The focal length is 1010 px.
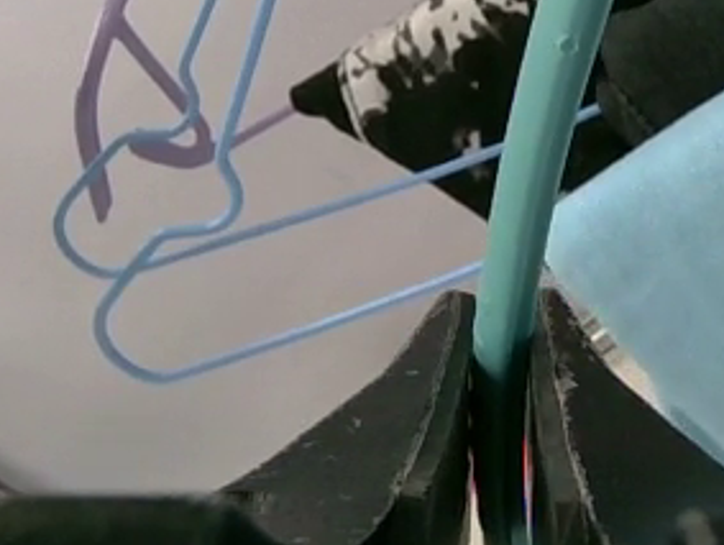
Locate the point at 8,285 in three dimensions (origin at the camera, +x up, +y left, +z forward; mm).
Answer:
(-7, 245, 758)

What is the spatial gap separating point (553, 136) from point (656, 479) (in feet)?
0.123

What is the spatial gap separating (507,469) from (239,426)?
72.5cm

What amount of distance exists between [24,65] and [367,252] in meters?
0.254

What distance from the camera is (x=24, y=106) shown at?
67.8cm

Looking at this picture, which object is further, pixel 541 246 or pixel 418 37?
pixel 418 37

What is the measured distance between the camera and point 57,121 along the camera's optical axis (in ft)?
2.238

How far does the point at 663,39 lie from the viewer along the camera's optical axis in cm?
29.8

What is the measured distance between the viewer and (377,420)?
3.83 inches

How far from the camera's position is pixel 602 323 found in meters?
0.288

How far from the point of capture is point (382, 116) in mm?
359

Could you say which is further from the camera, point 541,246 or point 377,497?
point 541,246

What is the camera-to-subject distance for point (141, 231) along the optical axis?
28.64 inches

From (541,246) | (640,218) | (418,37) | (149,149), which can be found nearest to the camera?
(541,246)

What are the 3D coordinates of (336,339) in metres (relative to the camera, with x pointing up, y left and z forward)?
(-0.049, 0.017, 0.774)

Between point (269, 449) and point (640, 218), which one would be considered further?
point (269, 449)

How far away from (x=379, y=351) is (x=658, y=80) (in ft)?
1.638

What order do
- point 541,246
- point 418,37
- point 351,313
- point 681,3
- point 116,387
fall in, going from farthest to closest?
point 116,387 > point 351,313 > point 418,37 > point 681,3 > point 541,246

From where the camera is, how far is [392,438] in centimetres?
9.3

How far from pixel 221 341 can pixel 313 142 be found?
0.184 metres

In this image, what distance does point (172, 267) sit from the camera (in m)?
0.744

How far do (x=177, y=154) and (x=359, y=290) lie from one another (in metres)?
0.371

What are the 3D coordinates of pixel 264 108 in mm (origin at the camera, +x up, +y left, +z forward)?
(108, 62, 666)
